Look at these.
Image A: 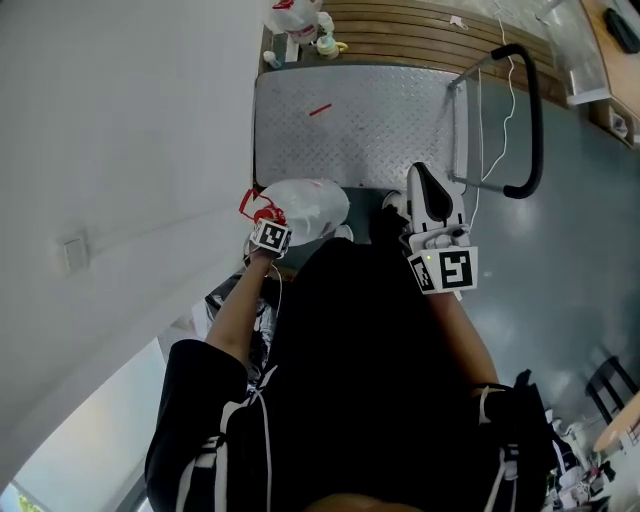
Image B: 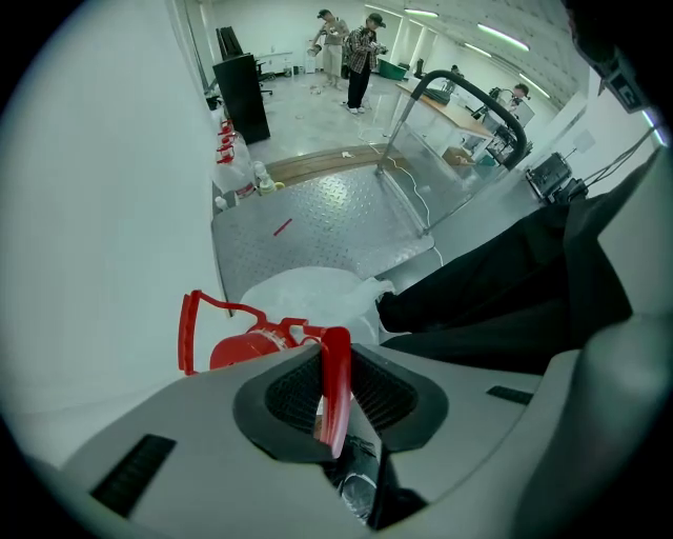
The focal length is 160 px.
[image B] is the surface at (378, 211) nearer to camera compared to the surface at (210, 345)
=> No.
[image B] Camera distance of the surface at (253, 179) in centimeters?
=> 107.8
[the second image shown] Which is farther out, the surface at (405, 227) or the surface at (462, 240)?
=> surface at (462, 240)
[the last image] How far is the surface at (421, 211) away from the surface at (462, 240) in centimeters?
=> 40.6
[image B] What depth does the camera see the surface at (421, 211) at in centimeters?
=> 110.2
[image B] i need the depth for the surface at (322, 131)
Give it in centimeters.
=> 184.3
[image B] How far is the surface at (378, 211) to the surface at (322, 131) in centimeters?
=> 198.1
